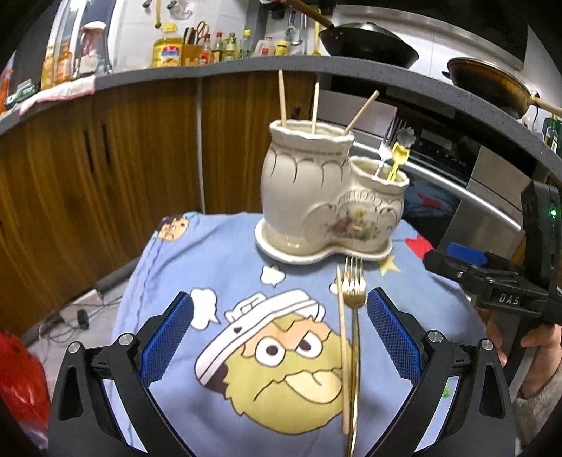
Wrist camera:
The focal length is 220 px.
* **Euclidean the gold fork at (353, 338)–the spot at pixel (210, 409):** 14 cm
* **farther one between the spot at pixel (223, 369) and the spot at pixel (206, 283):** the spot at pixel (206, 283)
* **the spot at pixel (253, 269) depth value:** 24 cm
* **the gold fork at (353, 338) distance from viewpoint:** 18 cm
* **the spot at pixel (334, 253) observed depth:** 28 cm
